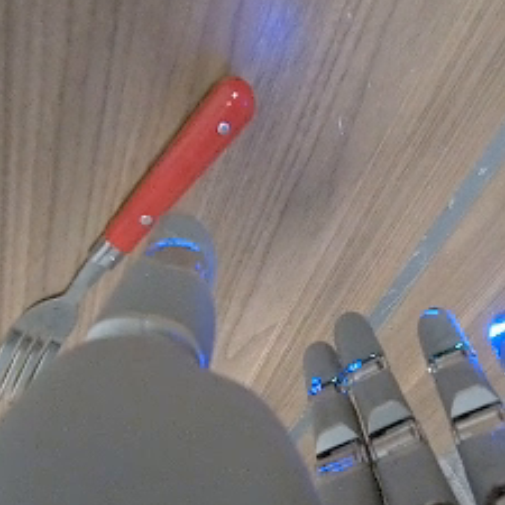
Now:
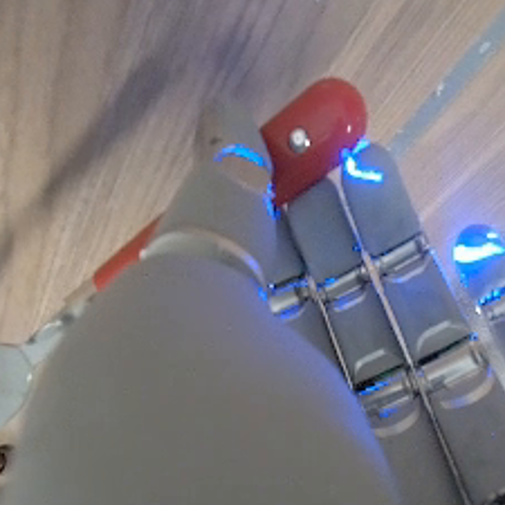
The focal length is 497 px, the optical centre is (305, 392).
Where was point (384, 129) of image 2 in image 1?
[409, 235]
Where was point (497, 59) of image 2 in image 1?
[497, 181]
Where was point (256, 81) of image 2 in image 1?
[303, 190]
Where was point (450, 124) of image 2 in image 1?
[468, 235]
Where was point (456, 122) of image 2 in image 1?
[474, 234]
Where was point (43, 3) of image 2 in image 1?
[167, 134]
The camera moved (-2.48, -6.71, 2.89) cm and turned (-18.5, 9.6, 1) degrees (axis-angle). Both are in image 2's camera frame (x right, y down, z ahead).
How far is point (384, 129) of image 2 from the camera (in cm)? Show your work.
Match in image 1: (409, 235)
Lens distortion: small, but non-square pixels can throw off triangulation
Estimated depth ≈ 24.3 cm
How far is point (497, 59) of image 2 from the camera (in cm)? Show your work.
Match in image 1: (497, 181)
Lens distortion: small, but non-square pixels can throw off triangulation
Estimated depth ≈ 23.6 cm
